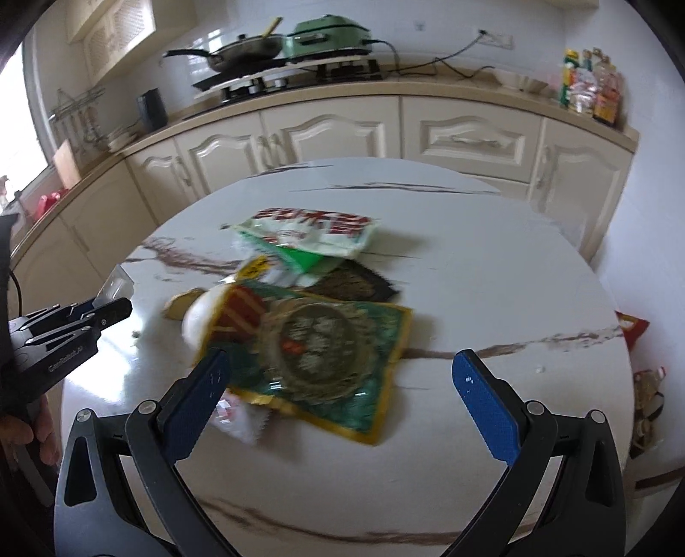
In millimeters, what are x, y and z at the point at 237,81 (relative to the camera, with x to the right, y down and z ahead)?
(-360, -690, 696)

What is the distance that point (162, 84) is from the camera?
1043 millimetres

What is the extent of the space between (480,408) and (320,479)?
0.297 ft

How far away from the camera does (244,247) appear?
0.814 ft

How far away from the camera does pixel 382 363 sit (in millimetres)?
143

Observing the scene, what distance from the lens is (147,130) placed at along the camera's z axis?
0.942m

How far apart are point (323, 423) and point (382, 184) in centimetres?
27.2

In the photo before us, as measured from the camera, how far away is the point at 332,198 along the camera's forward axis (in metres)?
0.298

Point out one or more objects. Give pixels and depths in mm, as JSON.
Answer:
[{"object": "dark wrapper", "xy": [355, 283], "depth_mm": 200}, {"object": "green gold-edged wrapper", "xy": [326, 356], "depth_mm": 142}]

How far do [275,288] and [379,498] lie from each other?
5.64 inches

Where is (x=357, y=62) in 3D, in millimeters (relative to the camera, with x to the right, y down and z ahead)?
(65, -778, 731)

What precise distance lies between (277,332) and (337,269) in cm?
8.3

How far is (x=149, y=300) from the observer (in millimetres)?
222

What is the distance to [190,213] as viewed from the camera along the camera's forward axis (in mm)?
336

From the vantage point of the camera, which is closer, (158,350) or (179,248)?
(158,350)

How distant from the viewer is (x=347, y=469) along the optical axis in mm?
112

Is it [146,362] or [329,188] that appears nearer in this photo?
[146,362]

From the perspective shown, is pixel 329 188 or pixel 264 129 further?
pixel 264 129
